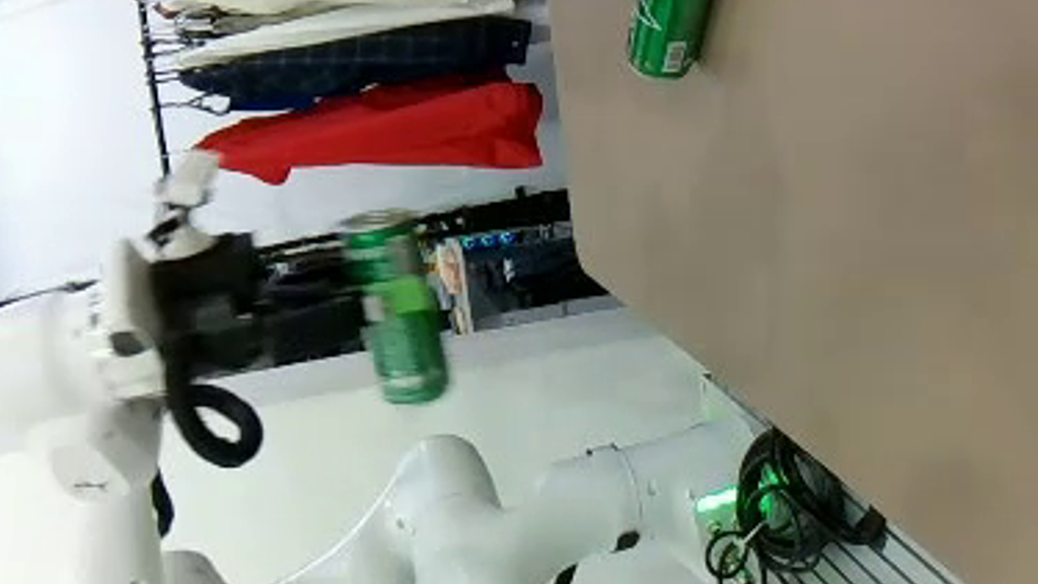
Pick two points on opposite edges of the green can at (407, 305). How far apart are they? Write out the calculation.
Real size ≈ 4.7 cm
Opposite edges: (366, 316), (435, 298)
Size in pixels = √((435 - 366)² + (316 - 298)²) = 71 px
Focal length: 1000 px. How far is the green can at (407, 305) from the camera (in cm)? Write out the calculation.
Depth = focal length · real size / size in pixels = 1000 · 4.7 / 71 = 66.2 cm
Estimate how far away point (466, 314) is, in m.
3.451
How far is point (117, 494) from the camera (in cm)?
70.9
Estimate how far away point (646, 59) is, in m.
0.700
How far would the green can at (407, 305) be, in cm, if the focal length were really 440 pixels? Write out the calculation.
Depth = focal length · real size / size in pixels = 440 · 4.7 / 71 = 29.1 cm
